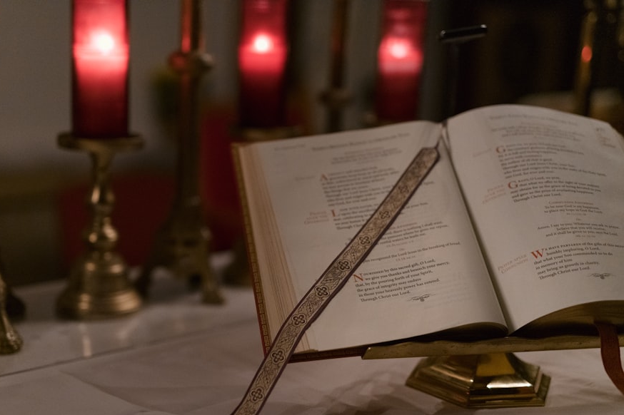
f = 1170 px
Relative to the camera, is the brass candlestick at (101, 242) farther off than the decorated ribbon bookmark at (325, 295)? yes
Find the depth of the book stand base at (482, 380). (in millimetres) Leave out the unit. 1319
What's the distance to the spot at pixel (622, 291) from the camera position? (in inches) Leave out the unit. 48.3
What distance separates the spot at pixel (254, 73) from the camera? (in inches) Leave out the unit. 68.8
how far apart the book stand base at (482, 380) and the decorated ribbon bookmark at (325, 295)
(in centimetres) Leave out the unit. 22.2
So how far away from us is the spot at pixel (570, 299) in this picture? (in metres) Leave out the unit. 1.212
